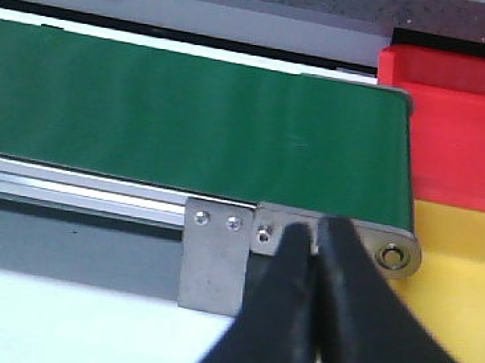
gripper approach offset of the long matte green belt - 0.249 m
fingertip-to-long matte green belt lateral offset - left 0.166 m
